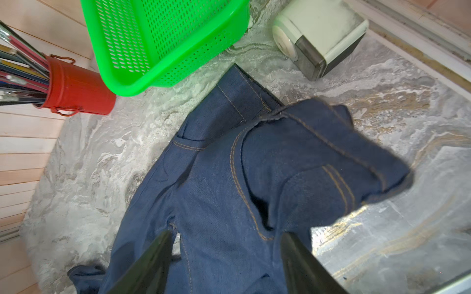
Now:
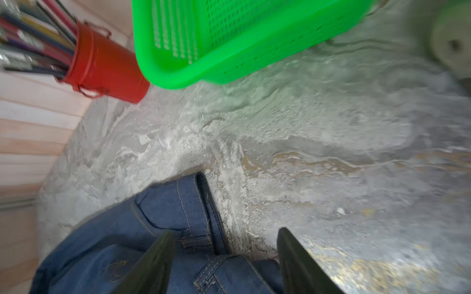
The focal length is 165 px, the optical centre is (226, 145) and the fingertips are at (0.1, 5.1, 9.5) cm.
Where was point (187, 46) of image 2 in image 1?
[140, 63]
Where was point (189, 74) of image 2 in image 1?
[142, 84]
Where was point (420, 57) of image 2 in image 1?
[277, 51]
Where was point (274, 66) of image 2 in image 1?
[203, 68]
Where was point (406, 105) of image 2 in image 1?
[275, 80]
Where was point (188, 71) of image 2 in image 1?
[142, 80]
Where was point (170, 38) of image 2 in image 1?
[125, 59]
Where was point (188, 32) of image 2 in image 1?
[138, 53]
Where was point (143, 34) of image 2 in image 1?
[103, 60]
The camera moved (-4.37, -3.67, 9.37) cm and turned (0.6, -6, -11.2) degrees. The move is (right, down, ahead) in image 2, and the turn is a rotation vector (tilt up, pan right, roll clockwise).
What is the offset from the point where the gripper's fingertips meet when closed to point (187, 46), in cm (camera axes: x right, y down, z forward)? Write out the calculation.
Match in image 1: (140, 63)
Lens distortion: small, but non-square pixels can throw off triangulation
Depth ≈ 23.7 cm
Right of the camera ≈ -5.6 cm
Down from the camera ≈ -13.2 cm
From the fingertips = (right, down, depth) - fingertips = (-5.6, -13.2, 23.7) - (0.1, 5.1, 9.5) = (-5.7, -18.3, 14.2) cm
Would the fingertips close on that exact spot? no
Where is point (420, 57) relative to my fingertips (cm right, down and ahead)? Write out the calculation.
Match in image 1: (277, 51)
Lens distortion: small
With the camera's turn undone = (277, 51) rotated by (-0.6, 6, 11.2) degrees = (314, 63)
Disparity in x = 314 - 420 = -106 px
Pixels from centre = 314 - 226 = 88 px
Depth = (focal length * move right - pixels from centre * move ahead) / disparity = (165 * (-4.37) - 88 * 9.37) / (-106) = (-721.05 - 824.56) / (-106) = -1545.61 / (-106) = 14.6 cm
Right of the camera ≈ 17.3 cm
Down from the camera ≈ -7.3 cm
From the fingertips = (right, down, depth) - fingertips = (17.3, -7.3, 14.6) - (0.1, 5.1, 9.5) = (17.2, -12.4, 5.1) cm
Would the fingertips close on that exact spot? no
